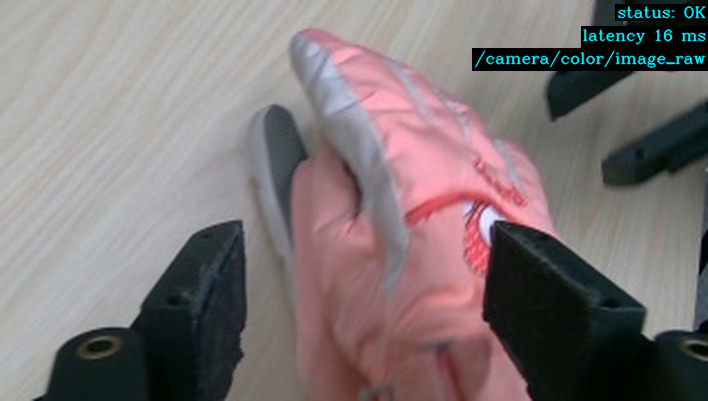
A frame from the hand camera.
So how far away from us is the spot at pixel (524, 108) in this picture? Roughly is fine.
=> Somewhere near 30 cm.
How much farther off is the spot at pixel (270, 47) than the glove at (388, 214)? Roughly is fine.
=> The spot at pixel (270, 47) is 12 cm farther back.
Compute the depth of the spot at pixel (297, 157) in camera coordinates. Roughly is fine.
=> About 22 cm.
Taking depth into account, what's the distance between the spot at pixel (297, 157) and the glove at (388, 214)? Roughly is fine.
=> roughly 8 cm
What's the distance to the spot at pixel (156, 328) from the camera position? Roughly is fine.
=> 7 cm from the camera.
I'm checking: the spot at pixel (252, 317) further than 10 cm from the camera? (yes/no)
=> Yes.
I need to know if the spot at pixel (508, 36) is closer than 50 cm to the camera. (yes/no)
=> Yes.
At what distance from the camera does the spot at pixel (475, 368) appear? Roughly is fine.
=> Close to 12 cm.
